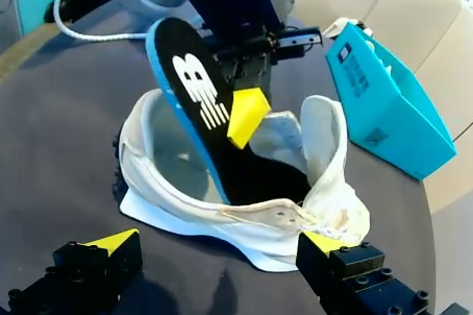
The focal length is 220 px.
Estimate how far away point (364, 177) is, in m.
0.33
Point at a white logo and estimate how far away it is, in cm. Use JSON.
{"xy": [192, 74], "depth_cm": 12.2}
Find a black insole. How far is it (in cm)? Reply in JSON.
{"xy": [233, 164], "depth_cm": 14.3}
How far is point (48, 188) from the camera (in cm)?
18.5
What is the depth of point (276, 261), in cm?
19.4
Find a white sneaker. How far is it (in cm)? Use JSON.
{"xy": [174, 195], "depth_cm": 14.5}
